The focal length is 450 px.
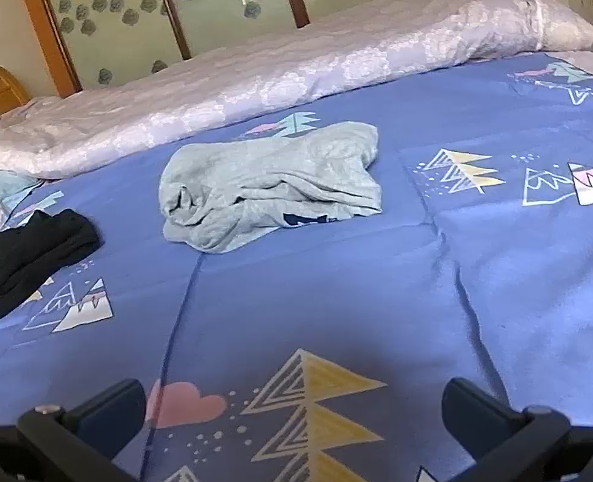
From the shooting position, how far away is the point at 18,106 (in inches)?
63.21

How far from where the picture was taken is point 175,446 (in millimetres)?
260

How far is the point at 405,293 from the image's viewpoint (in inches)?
13.39

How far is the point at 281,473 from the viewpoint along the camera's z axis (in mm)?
222

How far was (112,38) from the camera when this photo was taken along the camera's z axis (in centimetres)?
208.5

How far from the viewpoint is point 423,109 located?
0.725 meters

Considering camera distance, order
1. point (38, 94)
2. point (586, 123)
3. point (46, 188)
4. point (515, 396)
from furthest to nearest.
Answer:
point (38, 94) > point (46, 188) > point (586, 123) > point (515, 396)

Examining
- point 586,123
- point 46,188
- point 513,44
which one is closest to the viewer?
point 586,123

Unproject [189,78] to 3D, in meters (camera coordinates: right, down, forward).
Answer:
(-0.330, -0.512, 1.339)

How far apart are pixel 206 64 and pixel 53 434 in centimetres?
151.4

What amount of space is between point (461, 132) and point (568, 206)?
0.258m

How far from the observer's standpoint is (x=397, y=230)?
0.424 meters

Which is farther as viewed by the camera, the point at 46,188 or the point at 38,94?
the point at 38,94

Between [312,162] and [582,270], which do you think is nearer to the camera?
[582,270]

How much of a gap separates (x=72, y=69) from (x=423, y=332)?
2.482 m

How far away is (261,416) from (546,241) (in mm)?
268

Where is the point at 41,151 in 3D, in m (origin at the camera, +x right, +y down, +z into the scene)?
(-0.688, -0.254, 1.087)

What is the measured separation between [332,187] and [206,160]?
17.2cm

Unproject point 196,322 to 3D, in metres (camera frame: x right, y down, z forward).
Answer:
(-0.086, 0.070, 0.383)

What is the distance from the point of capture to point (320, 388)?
0.914ft

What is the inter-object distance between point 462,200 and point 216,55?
1.325 meters

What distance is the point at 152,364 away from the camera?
1.137 ft

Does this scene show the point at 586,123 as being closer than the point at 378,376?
No
